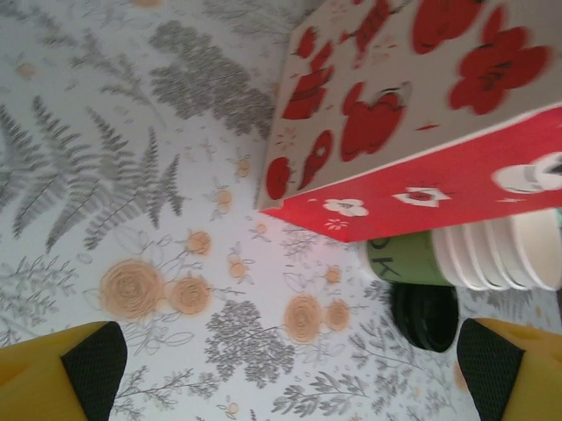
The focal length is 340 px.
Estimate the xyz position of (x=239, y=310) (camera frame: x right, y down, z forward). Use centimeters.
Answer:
(-3.6, 8.0, 27.3)

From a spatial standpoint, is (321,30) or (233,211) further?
(321,30)

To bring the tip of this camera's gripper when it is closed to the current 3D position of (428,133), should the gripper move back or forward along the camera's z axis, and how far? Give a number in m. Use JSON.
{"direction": "forward", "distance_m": 0.070}

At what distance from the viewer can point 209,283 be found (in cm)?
26.4

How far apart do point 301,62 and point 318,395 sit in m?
0.304

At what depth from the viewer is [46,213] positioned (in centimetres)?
21.3

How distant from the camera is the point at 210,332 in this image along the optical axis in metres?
0.256

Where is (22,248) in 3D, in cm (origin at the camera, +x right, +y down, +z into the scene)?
(-15.6, 2.3, 20.2)

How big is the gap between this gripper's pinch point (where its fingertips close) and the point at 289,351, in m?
0.216

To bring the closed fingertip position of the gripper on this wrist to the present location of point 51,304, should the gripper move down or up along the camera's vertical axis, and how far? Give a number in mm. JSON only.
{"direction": "down", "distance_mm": 22}

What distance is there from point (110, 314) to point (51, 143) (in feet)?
0.389

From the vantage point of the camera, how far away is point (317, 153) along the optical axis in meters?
0.248

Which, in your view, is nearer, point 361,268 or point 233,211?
point 233,211

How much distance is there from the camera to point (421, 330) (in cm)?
33.9

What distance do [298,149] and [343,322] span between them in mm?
174

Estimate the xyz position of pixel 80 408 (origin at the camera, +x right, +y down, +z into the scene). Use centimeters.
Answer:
(-4.6, 4.4, 7.6)

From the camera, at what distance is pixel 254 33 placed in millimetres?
342

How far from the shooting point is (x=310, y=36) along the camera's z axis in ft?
1.075

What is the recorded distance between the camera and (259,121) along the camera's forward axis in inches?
12.74

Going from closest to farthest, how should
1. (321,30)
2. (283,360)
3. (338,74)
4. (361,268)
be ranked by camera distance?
(338,74)
(283,360)
(321,30)
(361,268)

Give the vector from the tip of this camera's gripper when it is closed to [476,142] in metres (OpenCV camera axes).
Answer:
(0.082, -0.064, 0.055)

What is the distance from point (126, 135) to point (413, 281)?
0.276 meters

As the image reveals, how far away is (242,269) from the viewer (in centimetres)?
28.2

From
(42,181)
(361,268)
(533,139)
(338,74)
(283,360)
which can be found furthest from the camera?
(361,268)

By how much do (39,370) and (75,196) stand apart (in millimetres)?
186

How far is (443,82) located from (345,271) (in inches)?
8.68

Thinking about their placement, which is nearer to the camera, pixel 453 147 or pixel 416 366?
pixel 453 147
